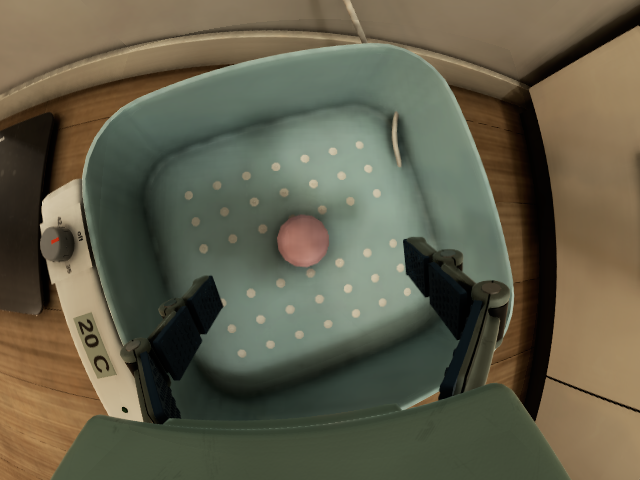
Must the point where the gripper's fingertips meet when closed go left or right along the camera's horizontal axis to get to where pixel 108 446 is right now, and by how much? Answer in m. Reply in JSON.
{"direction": "left", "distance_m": 0.036}

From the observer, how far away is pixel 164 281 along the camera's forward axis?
0.870ft

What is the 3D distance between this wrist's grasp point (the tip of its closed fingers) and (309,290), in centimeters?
13.0

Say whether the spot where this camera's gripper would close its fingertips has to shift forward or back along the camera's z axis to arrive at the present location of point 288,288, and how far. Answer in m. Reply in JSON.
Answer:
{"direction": "forward", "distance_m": 0.123}

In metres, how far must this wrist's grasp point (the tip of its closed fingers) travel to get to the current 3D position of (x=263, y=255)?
0.13

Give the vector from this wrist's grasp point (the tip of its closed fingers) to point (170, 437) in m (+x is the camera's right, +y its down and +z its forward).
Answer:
(-0.021, 0.013, -0.130)

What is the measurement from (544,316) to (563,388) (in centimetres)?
15.2

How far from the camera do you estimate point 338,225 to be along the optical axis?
0.996 feet

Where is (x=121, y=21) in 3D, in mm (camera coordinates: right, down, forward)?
(-230, -254, 197)

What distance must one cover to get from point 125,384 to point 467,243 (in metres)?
0.33

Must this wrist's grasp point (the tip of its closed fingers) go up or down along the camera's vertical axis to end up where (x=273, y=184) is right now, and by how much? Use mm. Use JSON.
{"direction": "up", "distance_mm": 84}

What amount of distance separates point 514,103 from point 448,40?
0.767ft

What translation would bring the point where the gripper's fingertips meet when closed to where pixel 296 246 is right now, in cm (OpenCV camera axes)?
(-1.4, -1.9, 8.4)

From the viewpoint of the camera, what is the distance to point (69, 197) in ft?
0.50

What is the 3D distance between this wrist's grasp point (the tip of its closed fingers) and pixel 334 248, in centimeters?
13.6

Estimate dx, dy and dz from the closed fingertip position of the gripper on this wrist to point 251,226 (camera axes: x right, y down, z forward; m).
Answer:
(-0.064, -0.039, 0.119)

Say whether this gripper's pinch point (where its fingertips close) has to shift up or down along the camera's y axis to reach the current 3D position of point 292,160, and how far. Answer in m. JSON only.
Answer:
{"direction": "up", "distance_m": 0.111}

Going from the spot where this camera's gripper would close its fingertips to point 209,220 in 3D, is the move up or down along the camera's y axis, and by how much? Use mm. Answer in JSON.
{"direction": "up", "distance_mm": 45}

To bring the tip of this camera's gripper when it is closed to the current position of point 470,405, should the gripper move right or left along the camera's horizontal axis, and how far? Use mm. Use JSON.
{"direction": "right", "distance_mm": 32}

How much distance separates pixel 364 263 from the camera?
30.7cm
